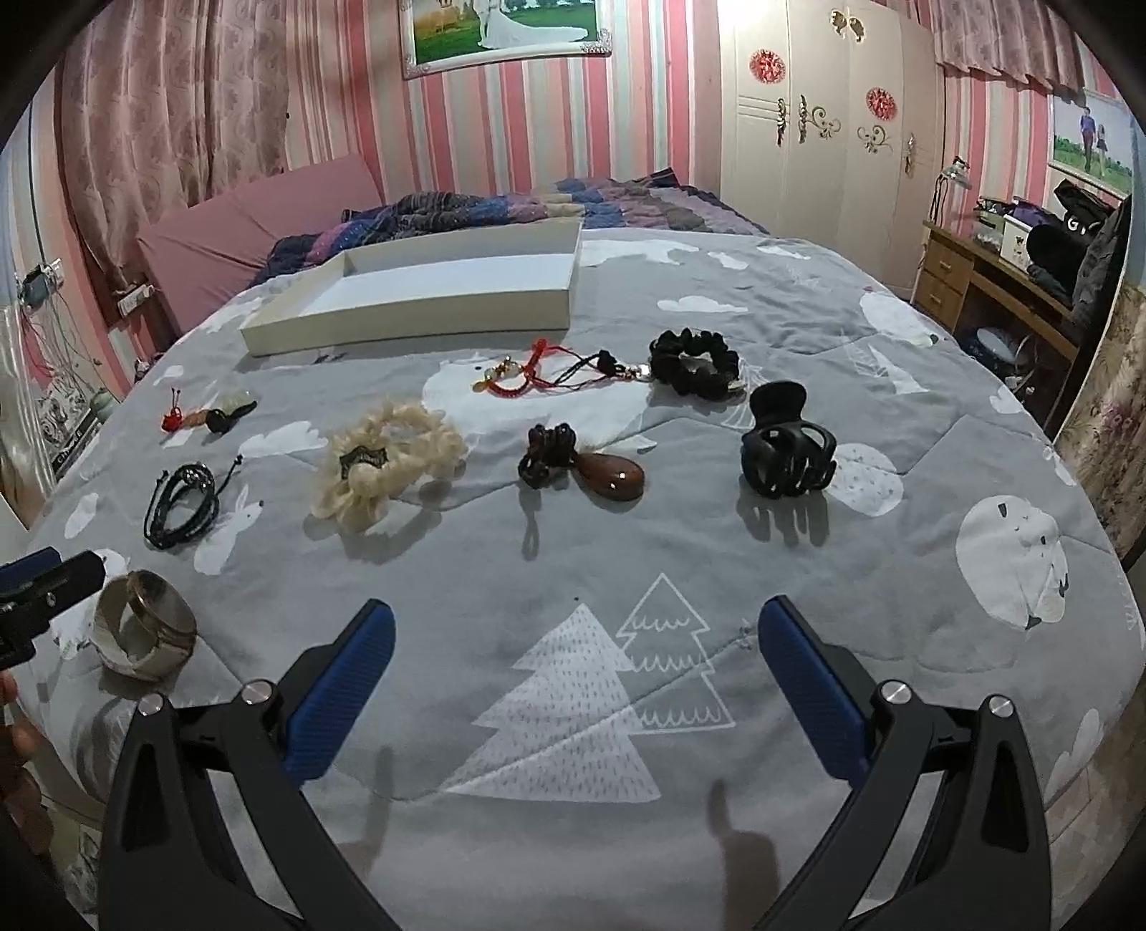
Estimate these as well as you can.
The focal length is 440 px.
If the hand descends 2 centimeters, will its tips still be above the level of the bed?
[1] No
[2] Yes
[2] Yes
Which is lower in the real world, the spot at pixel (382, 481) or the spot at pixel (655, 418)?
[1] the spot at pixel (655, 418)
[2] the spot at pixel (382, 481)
[1] the spot at pixel (655, 418)
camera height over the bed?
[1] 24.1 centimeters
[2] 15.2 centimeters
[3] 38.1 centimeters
[2] 15.2 centimeters
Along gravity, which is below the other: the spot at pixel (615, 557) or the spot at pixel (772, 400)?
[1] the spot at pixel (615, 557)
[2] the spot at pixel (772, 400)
[1] the spot at pixel (615, 557)
